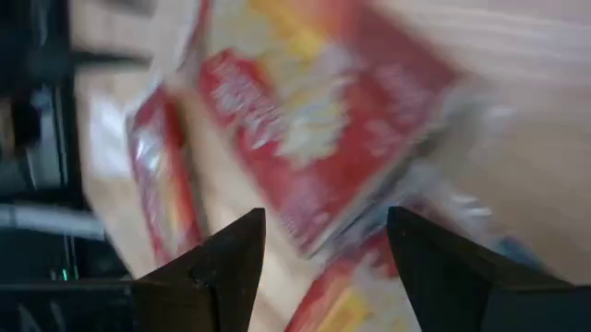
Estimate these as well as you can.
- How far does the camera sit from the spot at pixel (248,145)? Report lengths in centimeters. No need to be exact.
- 16 centimeters.
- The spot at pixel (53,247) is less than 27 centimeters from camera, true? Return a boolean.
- False
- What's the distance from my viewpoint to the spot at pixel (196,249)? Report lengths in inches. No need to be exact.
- 3 inches.
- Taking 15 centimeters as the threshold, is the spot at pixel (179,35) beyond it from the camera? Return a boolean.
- True
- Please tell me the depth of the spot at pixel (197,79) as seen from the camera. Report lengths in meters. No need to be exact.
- 0.21 meters.
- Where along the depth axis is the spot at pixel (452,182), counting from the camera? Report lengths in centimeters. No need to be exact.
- 11 centimeters.
